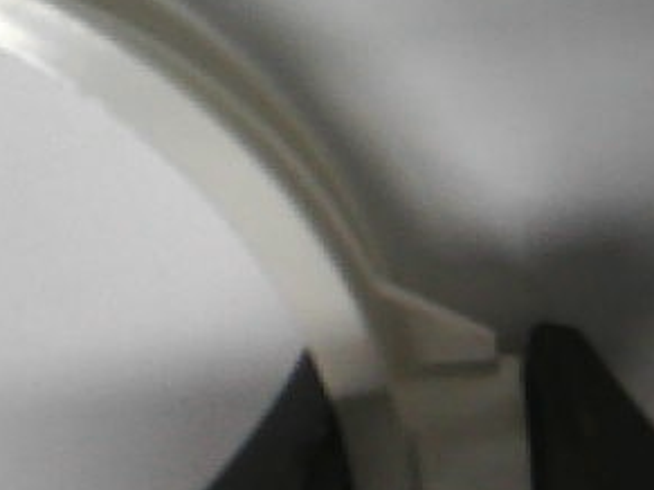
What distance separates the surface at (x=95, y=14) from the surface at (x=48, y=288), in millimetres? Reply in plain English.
About 44 millimeters.
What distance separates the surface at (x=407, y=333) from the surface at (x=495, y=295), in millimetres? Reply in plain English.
About 19 millimeters.
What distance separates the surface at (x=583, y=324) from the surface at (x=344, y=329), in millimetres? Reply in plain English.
About 34 millimeters.
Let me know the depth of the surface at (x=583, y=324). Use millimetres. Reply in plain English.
Around 121 millimeters.
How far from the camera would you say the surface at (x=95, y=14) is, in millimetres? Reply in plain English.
Depth: 96 millimeters.
